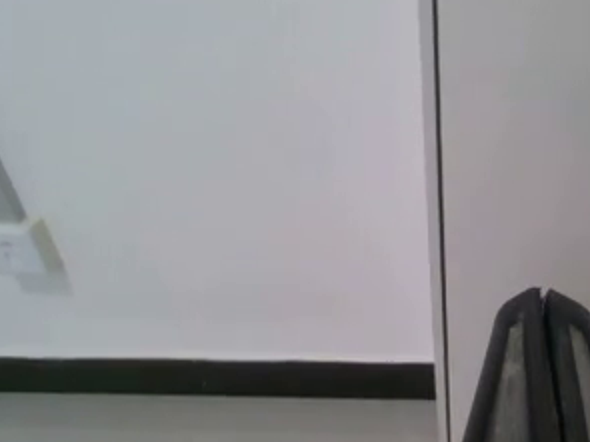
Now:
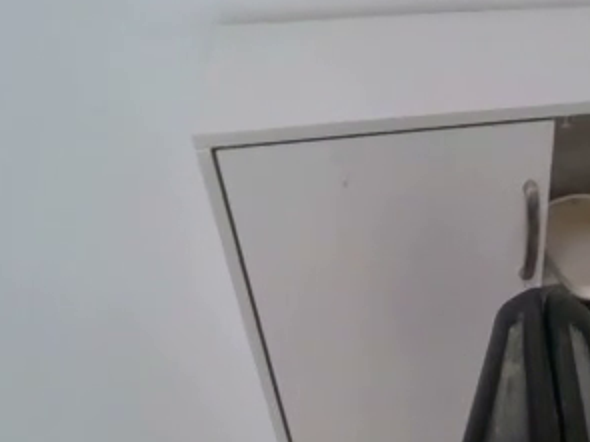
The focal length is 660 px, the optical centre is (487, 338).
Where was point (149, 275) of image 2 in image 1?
[326, 83]
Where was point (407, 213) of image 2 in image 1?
out of view
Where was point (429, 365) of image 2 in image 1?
out of view
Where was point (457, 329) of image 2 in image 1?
out of view
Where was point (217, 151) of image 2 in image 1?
out of view
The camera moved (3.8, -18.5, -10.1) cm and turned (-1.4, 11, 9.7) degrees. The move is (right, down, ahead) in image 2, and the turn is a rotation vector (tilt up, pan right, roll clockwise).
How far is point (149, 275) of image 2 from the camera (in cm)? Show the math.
Match in image 1: (326, 83)
Lens distortion: small
Corrected for the turn = (326, 83) rotated by (1.4, -11, -9.7) degrees = (134, 89)
Parallax in y = 89 − 275 = -186 px
Pixels from centre = 89 − 338 = -249 px
Depth = (focal length × move down − pixels from centre × move ahead) ÷ parallax = (660 × (-18.5) − (-249) × (-10.1)) ÷ (-186) = (-12210 − 2514.9) ÷ (-186) = -14724.9 ÷ (-186) = 79.2 cm
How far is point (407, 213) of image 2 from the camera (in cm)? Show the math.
Match in image 1: out of view, so can't triangulate
Depth by eye ≈ 51.0 cm
